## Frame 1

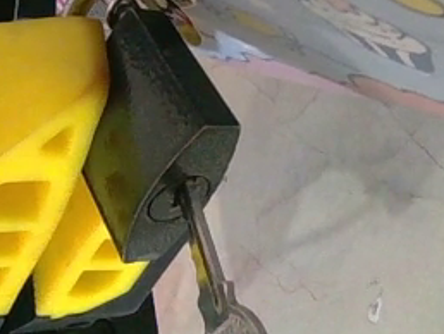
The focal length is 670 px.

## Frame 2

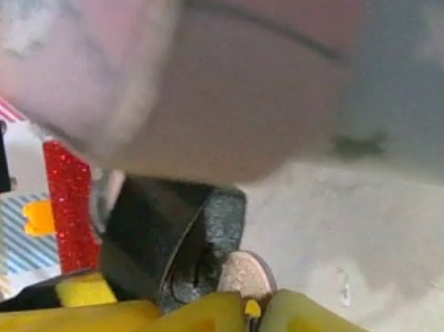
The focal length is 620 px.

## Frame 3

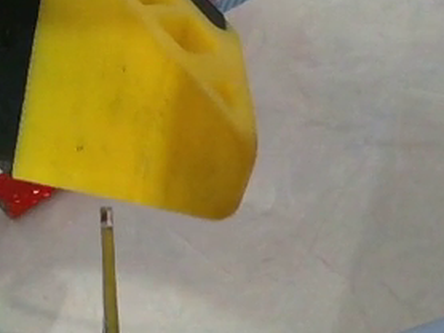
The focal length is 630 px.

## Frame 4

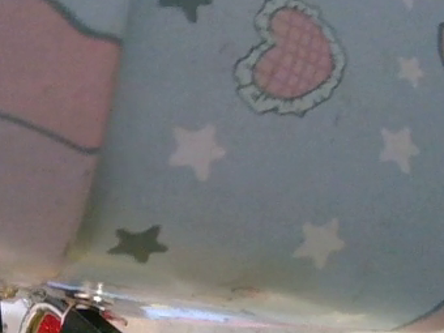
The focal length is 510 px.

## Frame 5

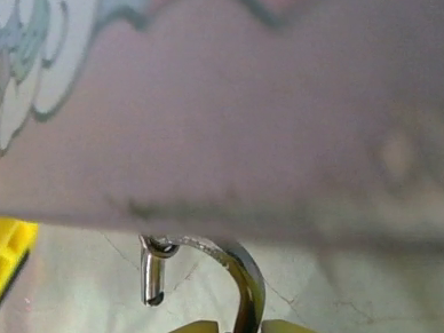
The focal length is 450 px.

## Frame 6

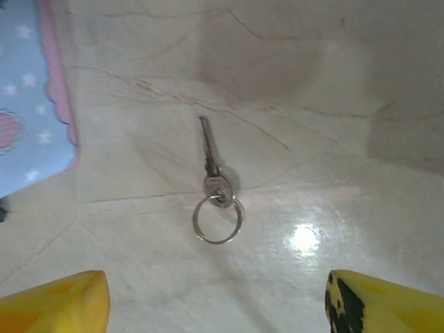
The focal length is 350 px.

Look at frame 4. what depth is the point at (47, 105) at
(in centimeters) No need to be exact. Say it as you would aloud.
six centimetres
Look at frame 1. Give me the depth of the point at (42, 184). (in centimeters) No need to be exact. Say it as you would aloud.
eleven centimetres
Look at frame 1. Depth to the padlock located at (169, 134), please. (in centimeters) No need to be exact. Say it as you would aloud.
ten centimetres
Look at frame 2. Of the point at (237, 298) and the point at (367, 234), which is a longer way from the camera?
the point at (367, 234)
